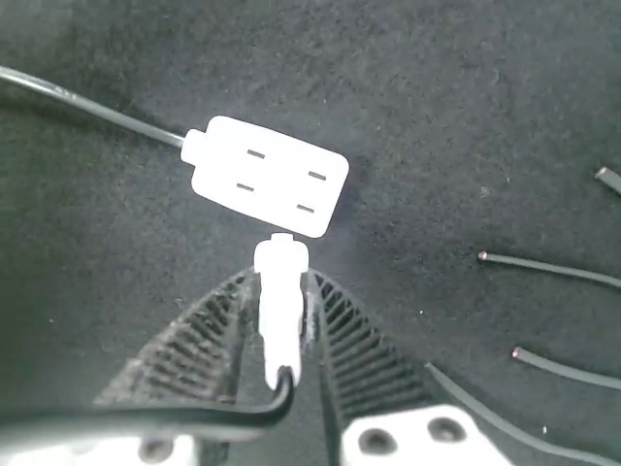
Figure out the length of the white outlet socket at pixel (269,176).
1: 11.4 centimetres 2: 23.0 centimetres 3: 5.7 centimetres
3
In this image, is the white outlet socket at pixel (269,176) narrower than 6 centimetres?
1: Yes 2: No
1
From the camera, how far is the white outlet socket at pixel (269,176)?
1: 15.1 centimetres 2: 21.4 centimetres
1
Estimate how far from the lens the white two-prong plug at pixel (281,295) is.
1: 36.7 centimetres 2: 12.5 centimetres 3: 21.4 centimetres 4: 7.3 centimetres
2
